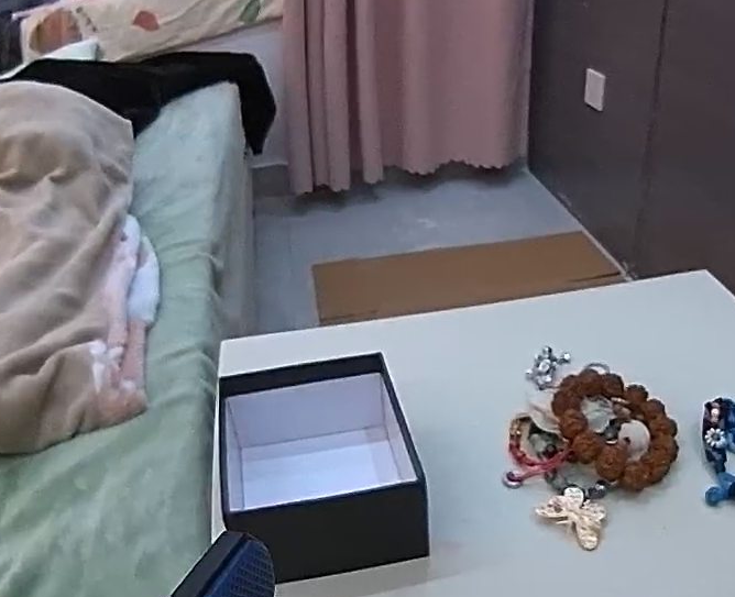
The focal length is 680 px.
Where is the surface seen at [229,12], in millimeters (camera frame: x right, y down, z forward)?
(-415, -770, 1725)

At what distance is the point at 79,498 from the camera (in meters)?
0.42

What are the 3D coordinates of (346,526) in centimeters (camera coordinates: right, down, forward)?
(-1.4, 11.3, 32.9)

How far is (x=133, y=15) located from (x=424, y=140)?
912mm

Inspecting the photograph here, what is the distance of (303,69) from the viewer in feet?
5.55

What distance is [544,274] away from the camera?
1.50m

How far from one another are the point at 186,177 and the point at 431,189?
1138mm

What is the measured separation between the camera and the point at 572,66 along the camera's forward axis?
5.287ft

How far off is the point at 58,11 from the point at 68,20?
49 mm

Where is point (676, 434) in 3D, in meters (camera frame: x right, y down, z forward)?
(0.196, 0.088, 0.397)

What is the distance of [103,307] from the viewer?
57.5 centimetres

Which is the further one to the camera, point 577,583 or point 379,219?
point 379,219

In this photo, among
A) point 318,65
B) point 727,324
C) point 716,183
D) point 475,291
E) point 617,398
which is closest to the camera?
point 617,398

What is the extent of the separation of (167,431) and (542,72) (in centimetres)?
165.8

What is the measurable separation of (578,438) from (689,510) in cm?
8.1

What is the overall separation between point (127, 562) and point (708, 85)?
113.2 centimetres

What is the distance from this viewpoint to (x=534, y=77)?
1.89 metres

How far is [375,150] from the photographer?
6.066 feet

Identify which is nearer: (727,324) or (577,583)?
(577,583)

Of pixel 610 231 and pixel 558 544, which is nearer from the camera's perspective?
pixel 558 544

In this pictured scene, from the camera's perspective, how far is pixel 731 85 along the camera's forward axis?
977 mm

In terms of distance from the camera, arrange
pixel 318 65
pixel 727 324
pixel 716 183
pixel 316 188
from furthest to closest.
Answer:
pixel 316 188, pixel 318 65, pixel 716 183, pixel 727 324

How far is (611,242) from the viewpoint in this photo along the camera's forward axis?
153.1cm
